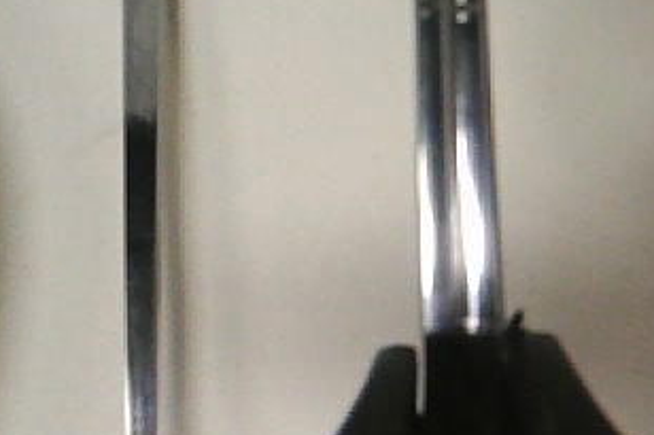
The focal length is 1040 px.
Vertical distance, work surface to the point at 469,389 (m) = 0.09
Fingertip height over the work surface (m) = 0.08
